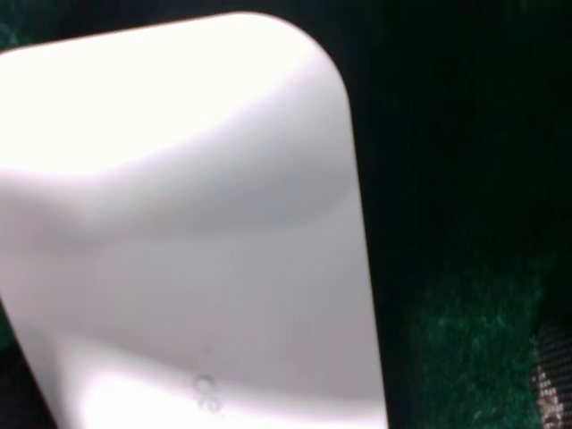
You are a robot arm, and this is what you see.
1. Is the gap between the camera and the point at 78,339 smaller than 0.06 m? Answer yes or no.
No.
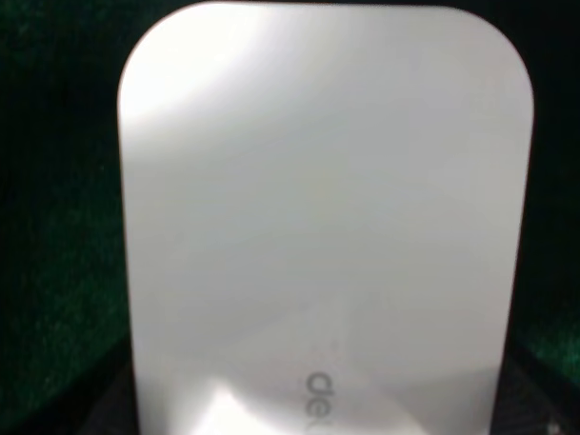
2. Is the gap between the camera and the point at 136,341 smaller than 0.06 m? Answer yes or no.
No.
